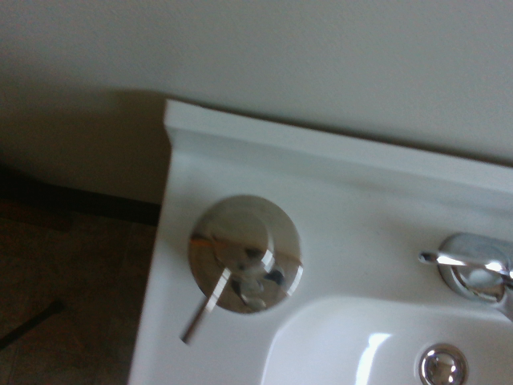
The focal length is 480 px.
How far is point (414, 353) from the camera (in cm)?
52.4
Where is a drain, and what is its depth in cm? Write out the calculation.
Pixel: (442, 366)
Endpoints: (419, 364), (466, 364)
Span in the image = 466 − 419 = 47 px
Real span ≈ 5.2 cm
Distance = focal length × real span / span in the image = 480 × 5.2 / 47 = 53.1 cm
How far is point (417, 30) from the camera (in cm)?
23.8
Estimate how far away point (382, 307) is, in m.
0.420
